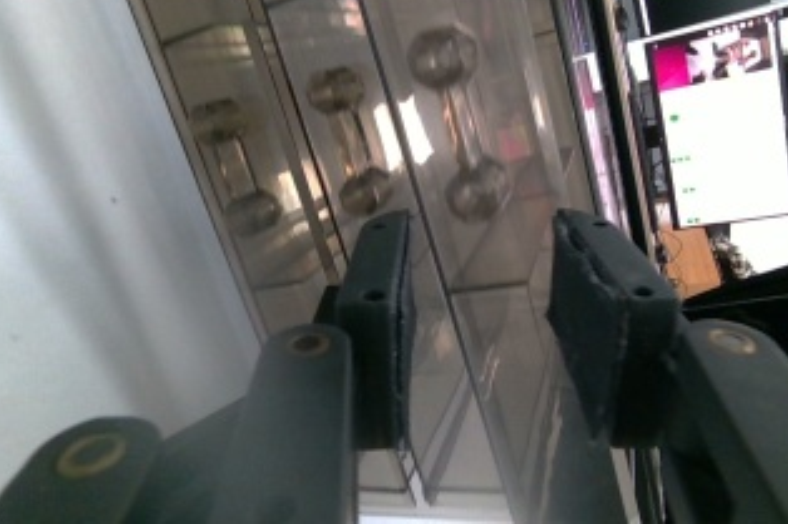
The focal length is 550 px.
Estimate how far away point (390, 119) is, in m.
0.114
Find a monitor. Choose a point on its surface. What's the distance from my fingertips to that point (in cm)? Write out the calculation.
Where the fingertips would meet: at (478, 254), depth: about 11.2 cm
Monitor: at (716, 63), depth: about 145.7 cm
Ahead = object depth - fingertip depth = 145.7 - 11.2 = 134.5 cm
Right of the fingertips: about 74.5 cm
Down from the fingertips: about -43.2 cm
Straight-line distance = sqrt(ahead^2 + right^2 + down^2) = sqrt(134.5^2 + 74.5^2 + (-43.2)^2) = 159.7 cm
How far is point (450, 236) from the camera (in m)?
0.118
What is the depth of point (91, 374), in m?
0.117
